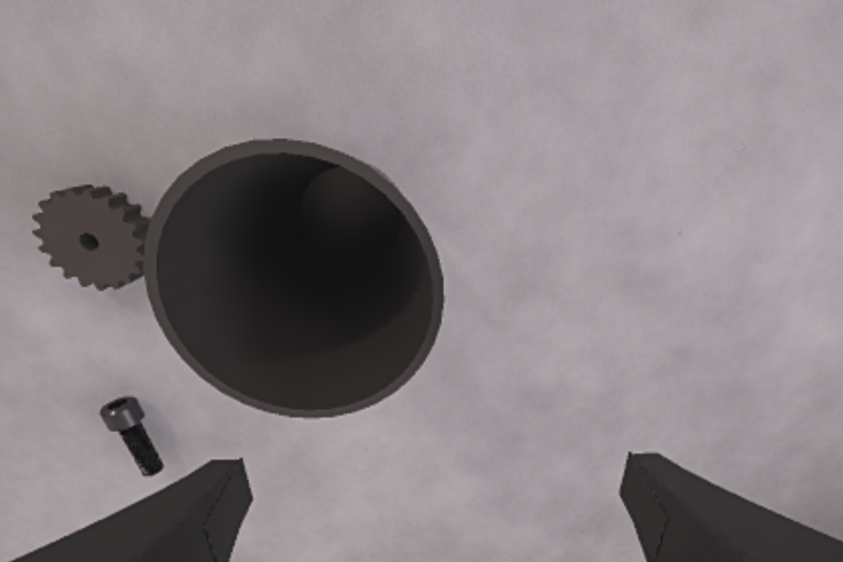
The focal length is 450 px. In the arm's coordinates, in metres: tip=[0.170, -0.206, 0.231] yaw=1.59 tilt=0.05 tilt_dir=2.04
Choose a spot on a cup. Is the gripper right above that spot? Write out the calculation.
Cup: at (294, 277)
Going straight down, the gripper lands at: (423, 282)
Error right in the image ≈ -0.056 m
Error up in the image ≈ 0.016 m
Image right, in the arm's axes = (cos(yaw), sin(yaw)) = (cos(1.59), sin(1.59)) = (-0.019, 1.000)
Image up, in the arm's axes = (-sin(yaw), cos(yaw)) = (-1.000, -0.019)
Move = error right · image right + error up · image up = -0.056 · (-0.019, 1.000) + 0.016 · (-1.000, -0.019) = (-0.015, -0.056) m
Target = tip + move = (0.170, -0.206) + (-0.015, -0.056) = (0.155, -0.262) m
Distance to move = √((-0.015)² + (-0.056)²) = 0.058 m
Lined up (within 0.02 m)? 0.058 ≥ 0.02, so no
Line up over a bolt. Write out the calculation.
Bolt: at (135, 434)
Going straight down, the gripper lands at: (423, 282)
Error right in the image ≈ -0.165 m
Error up in the image ≈ -0.082 m
Image right, in the arm's axes = (cos(yaw), sin(yaw)) = (cos(1.59), sin(1.59)) = (-0.019, 1.000)
Image up, in the arm's axes = (-sin(yaw), cos(yaw)) = (-1.000, -0.019)
Move = error right · image right + error up · image up = -0.165 · (-0.019, 1.000) + (-0.082) · (-1.000, -0.019) = (0.085, -0.163) m
Target = tip + move = (0.170, -0.206) + (0.085, -0.163) = (0.255, -0.369) m
Distance to move = √(0.085² + (-0.163)²) = 0.184 m
Already lined up (within 0.02 m)? 0.184 ≥ 0.02, so no
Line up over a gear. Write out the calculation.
Gear: at (79, 243)
Going straight down, the gripper lands at: (423, 282)
Error right in the image ≈ -0.157 m
Error up in the image ≈ 0.027 m
Image right, in the arm's axes = (cos(yaw), sin(yaw)) = (cos(1.59), sin(1.59)) = (-0.019, 1.000)
Image up, in the arm's axes = (-sin(yaw), cos(yaw)) = (-1.000, -0.019)
Move = error right · image right + error up · image up = -0.157 · (-0.019, 1.000) + 0.027 · (-1.000, -0.019) = (-0.024, -0.158) m
Target = tip + move = (0.170, -0.206) + (-0.024, -0.158) = (0.146, -0.364) m
Distance to move = √((-0.024)² + (-0.158)²) = 0.160 m
Already lined up (within 0.02 m)? 0.160 ≥ 0.02, so no
